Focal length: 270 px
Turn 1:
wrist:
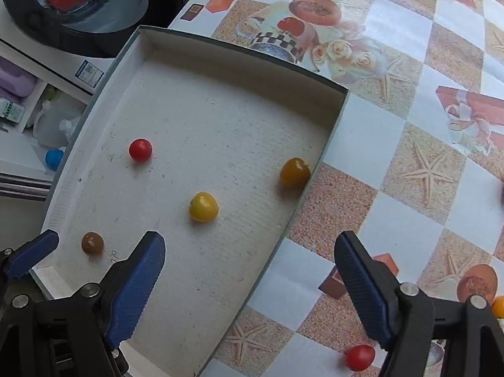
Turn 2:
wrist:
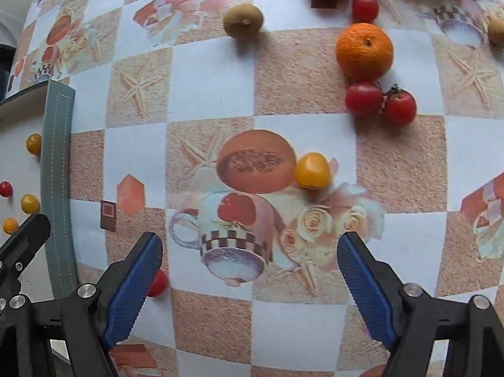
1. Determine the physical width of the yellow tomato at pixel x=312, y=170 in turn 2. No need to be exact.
About 2cm
